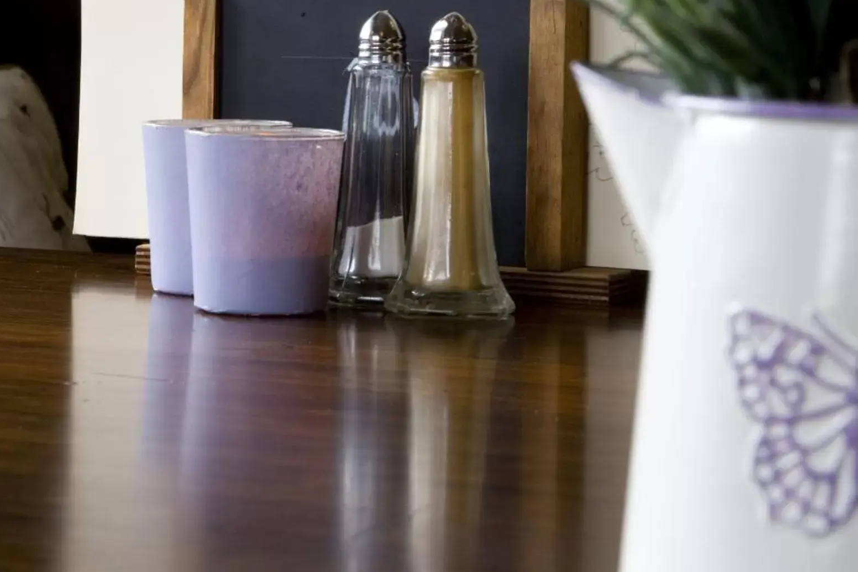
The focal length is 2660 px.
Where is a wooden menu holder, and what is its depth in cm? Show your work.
Position in the image: (543, 147)
Opposite edges: (184, 24), (640, 271)
Size in the image = √((640 − 184)² + (271 − 24)²) = 519 px
Real size ≈ 25.1 cm
Depth = focal length × real size / size in the image = 2660 × 25.1 / 519 = 128.6 cm
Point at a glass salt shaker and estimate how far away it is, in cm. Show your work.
Position in the image: (450, 190)
Opposite edges: (450, 316), (453, 14)
Size in the image = √((453 − 450)² + (316 − 14)²) = 302 px
Real size ≈ 13.8 cm
Depth = focal length × real size / size in the image = 2660 × 13.8 / 302 = 121.5 cm
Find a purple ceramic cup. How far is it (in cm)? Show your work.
Position in the image: (262, 218)
Opposite edges: (255, 314), (269, 129)
Size in the image = √((269 − 255)² + (314 − 129)²) = 186 px
Real size ≈ 8.4 cm
Depth = focal length × real size / size in the image = 2660 × 8.4 / 186 = 120.1 cm
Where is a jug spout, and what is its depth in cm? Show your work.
Position in the image: (633, 136)
Opposite edges: (615, 69), (649, 255)
Size in the image = √((649 − 615)² + (255 − 69)²) = 189 px
Real size ≈ 5.6 cm
Depth = focal length × real size / size in the image = 2660 × 5.6 / 189 = 78.8 cm
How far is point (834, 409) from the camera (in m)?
0.74
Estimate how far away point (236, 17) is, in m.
1.36
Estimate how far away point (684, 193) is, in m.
0.77
